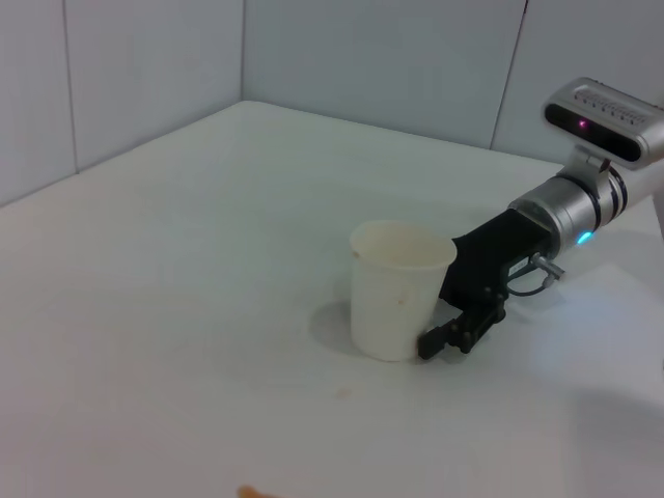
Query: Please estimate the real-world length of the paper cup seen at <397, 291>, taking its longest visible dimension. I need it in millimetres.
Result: 96 millimetres
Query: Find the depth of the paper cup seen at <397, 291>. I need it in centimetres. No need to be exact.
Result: 40 centimetres
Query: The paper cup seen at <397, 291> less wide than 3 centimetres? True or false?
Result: False
